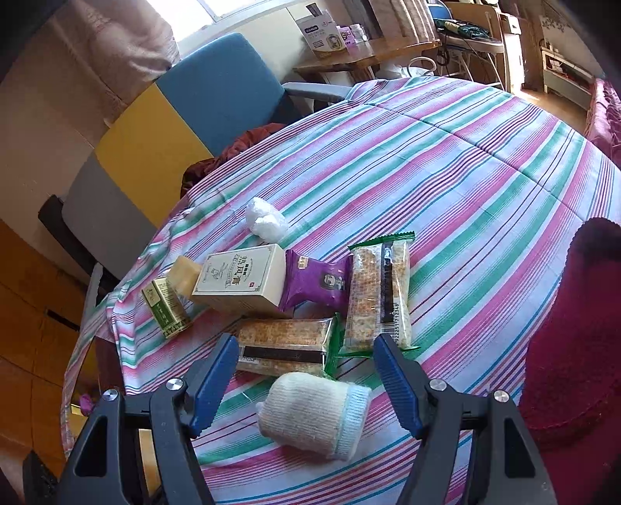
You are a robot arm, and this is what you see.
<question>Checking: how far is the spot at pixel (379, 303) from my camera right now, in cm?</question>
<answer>Depth: 16.6cm.</answer>
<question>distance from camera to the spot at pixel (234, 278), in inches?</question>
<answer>I'd say 8.3in.</answer>
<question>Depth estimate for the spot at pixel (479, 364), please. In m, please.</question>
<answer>About 0.128m.</answer>
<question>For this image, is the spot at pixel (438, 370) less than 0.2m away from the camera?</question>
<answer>yes</answer>
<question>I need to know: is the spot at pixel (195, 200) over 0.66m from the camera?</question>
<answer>no</answer>
